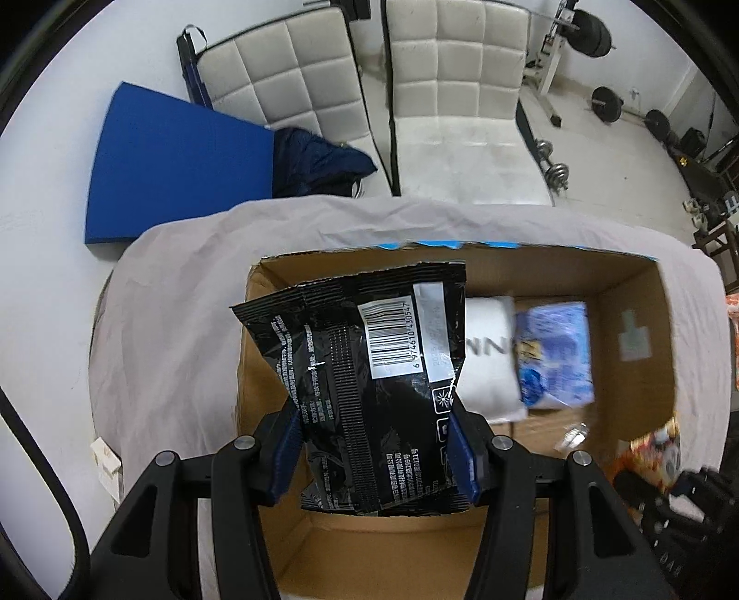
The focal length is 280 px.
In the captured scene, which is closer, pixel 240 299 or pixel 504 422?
pixel 504 422

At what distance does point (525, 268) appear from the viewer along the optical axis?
187 mm

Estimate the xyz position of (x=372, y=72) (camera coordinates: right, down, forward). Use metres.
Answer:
(0.006, -1.535, 1.318)

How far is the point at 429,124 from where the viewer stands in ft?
2.25

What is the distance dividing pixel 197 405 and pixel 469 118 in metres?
0.95

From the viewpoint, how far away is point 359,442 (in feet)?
0.31

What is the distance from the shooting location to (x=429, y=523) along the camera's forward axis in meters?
0.22

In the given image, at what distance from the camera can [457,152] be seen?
656mm

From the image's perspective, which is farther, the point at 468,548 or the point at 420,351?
the point at 468,548

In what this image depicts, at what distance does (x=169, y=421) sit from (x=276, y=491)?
29.3 centimetres

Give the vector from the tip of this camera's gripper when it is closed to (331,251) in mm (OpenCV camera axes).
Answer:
(-24, -73, 39)

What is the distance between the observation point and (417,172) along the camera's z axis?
2.115 feet

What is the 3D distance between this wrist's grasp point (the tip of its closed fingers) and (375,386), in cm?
3.6

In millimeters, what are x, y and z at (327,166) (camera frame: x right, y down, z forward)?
(-104, -353, 610)

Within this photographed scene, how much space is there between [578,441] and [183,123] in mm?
765

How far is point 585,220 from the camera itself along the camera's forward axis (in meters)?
0.26

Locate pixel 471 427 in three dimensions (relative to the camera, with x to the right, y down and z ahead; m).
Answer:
(0.032, 0.036, 0.081)

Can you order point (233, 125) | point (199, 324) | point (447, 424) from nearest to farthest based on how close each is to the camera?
point (447, 424) → point (199, 324) → point (233, 125)

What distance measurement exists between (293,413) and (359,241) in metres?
0.22

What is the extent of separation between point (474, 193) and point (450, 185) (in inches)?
2.44

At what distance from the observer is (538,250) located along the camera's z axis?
0.523 ft

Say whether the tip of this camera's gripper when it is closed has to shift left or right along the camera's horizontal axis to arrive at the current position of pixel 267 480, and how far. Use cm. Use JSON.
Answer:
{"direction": "left", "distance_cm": 2.7}

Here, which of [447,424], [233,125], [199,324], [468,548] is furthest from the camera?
[233,125]

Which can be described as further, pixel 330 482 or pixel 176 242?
pixel 176 242

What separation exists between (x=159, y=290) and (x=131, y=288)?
0.199 feet

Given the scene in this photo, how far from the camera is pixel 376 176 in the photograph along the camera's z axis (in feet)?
2.15

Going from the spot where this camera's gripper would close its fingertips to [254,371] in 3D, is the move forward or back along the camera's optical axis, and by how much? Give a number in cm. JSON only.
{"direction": "forward", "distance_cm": 4.4}
